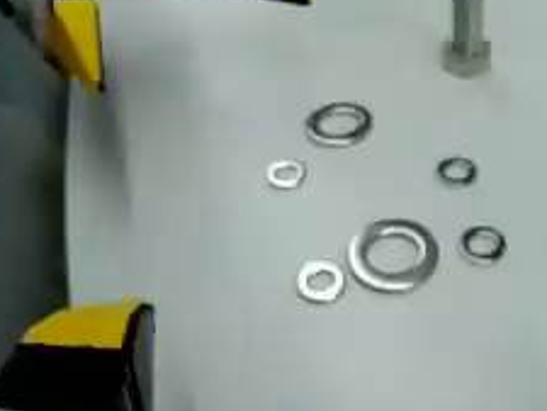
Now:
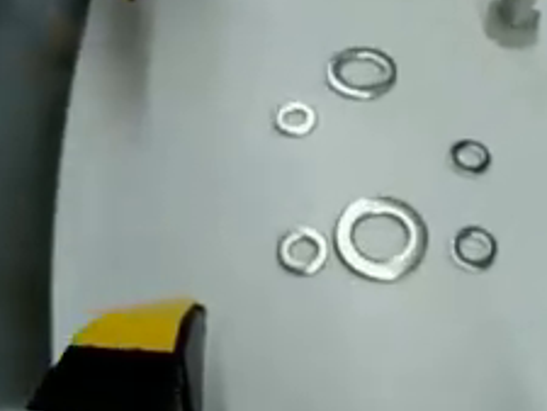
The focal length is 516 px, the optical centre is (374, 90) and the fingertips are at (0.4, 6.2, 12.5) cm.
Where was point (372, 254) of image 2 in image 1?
[387, 270]
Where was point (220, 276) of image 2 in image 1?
[243, 317]
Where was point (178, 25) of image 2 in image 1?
[154, 127]
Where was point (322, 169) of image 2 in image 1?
[320, 210]
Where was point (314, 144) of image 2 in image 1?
[308, 191]
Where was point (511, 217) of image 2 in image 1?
[510, 213]
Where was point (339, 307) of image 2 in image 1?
[364, 324]
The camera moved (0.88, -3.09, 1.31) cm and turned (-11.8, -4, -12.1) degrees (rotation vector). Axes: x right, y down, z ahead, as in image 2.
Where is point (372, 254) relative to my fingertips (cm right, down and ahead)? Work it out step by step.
In image 1: (387, 270)
Lens distortion: small
With the camera's turn undone = (387, 270) rotated by (11.8, 4, 12.1) degrees = (396, 161)
Parallax in y = 161 - 254 = -93 px
Pixels from centre = 161 - 90 = 71 px
Depth = (focal length · move down - pixels from centre · move ahead) / parallax = (516 · (-3.09) - 71 · 1.31) / (-93) = (-1594.44 - 93.01) / (-93) = -1687.45 / (-93) = 18.1 cm
Right of the camera ≈ -0.1 cm
Down from the camera ≈ 6.0 cm
From the fingertips = (right, down, depth) - fingertips = (-0.1, 6.0, 18.1) - (0.4, 6.2, 12.5) = (-0.5, -0.2, 5.6) cm
Between the fingers? no
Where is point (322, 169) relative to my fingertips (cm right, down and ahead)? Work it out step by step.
In image 1: (320, 210)
Lens distortion: small
With the camera's turn undone = (320, 210) rotated by (11.8, 4, 12.1) degrees = (345, 92)
Parallax in y = 92 - 169 = -77 px
Pixels from centre = 92 - 90 = 2 px
Depth = (focal length · move down - pixels from centre · move ahead) / parallax = (516 · (-3.09) - 2 · 1.31) / (-77) = (-1594.44 - 2.62) / (-77) = -1597.06 / (-77) = 20.7 cm
Right of the camera = (x - centre x) · depth / focal length = (322 - 374) · 20.7 / 516 = -2.1 cm
Down from the camera = (y - centre y) · depth / focal length = (169 - 90) · 20.7 / 516 = 3.2 cm
From the fingertips = (right, down, depth) - fingertips = (-2.1, 3.2, 20.7) - (0.4, 6.2, 12.5) = (-2.5, -3.0, 8.2) cm
Between the fingers? no
